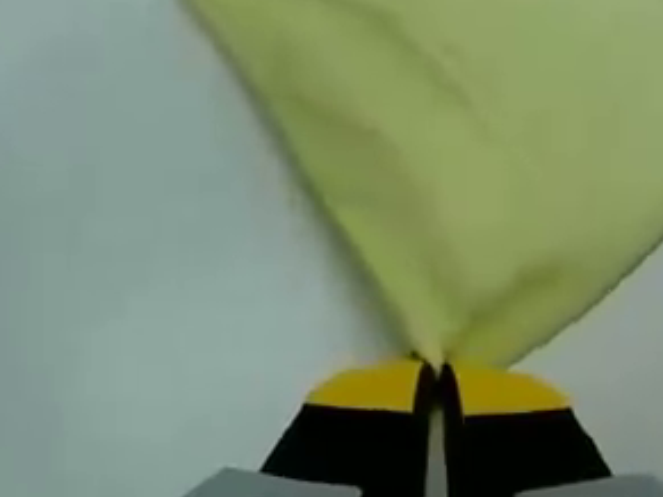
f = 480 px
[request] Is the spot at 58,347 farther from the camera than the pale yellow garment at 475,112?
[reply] no
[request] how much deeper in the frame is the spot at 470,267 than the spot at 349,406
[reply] ~4.8 cm
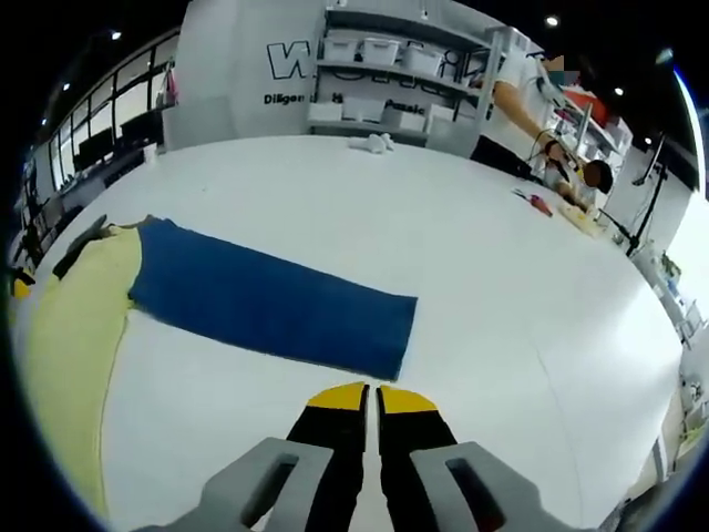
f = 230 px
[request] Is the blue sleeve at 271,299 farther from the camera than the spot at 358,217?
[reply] no
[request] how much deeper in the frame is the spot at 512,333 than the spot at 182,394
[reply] ~8.8 cm
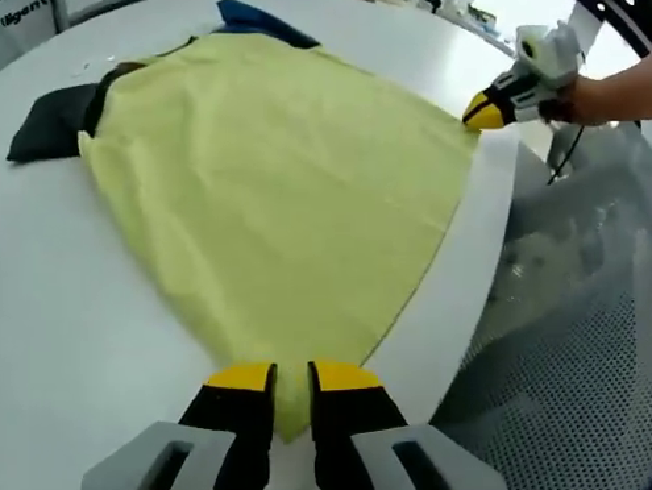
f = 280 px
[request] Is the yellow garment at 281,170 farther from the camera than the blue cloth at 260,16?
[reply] no
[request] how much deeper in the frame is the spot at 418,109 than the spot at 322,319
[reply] ~14.8 cm
